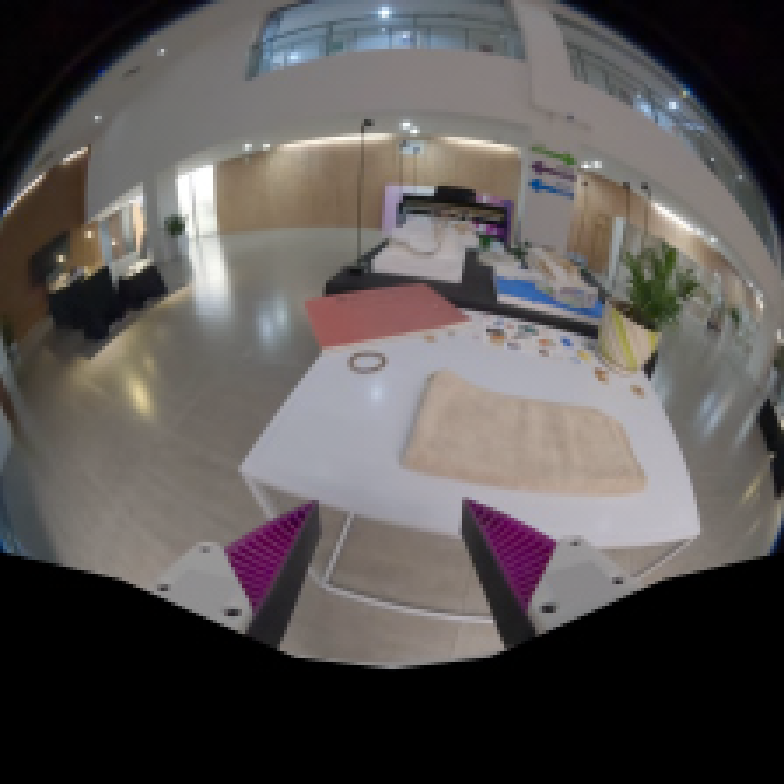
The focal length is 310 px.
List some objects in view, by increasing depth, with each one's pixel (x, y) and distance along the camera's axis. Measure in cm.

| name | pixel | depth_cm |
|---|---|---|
| beige folded towel | [463, 428] | 43.6 |
| red placemat | [358, 316] | 72.8 |
| blue cloth | [505, 285] | 97.6 |
| potted green plant | [176, 225] | 374.3 |

